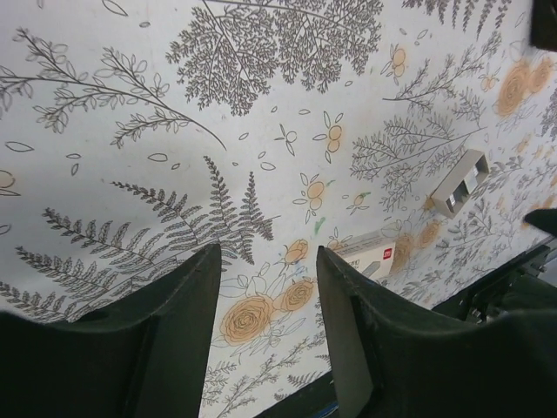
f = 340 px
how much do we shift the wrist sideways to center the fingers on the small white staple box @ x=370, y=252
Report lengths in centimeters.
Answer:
Should be 7.2 cm right.
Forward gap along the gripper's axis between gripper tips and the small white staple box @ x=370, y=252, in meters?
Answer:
0.054 m in the pointing direction.
